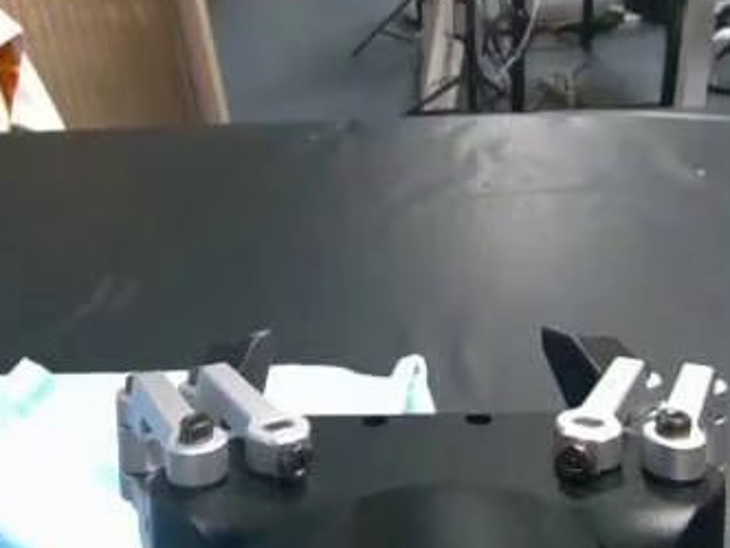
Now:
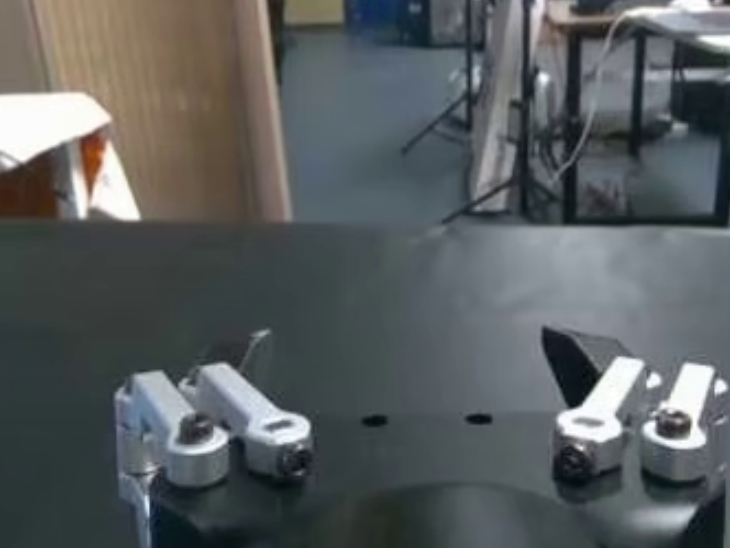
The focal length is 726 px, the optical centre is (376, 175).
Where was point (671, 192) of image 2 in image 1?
[622, 84]
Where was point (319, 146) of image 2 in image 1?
[268, 52]
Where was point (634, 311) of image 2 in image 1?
[526, 197]
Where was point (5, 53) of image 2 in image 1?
out of view
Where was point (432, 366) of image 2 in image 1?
[310, 263]
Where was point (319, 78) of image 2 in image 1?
out of view
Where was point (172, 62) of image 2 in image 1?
out of view
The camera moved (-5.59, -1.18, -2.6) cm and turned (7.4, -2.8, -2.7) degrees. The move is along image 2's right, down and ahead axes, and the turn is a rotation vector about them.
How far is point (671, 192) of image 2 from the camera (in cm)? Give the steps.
Match in image 1: (622, 84)
Lens distortion: small
Corrected for the turn = (622, 84) rotated by (-7.4, 2.8, 2.7) degrees = (662, 190)
Shift in x = 662 − 671 = -9 px, too small to triangulate
Depth ≈ 289.5 cm
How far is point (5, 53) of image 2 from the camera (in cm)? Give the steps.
Match in image 1: out of view, so can't triangulate
Depth ≈ 194.4 cm
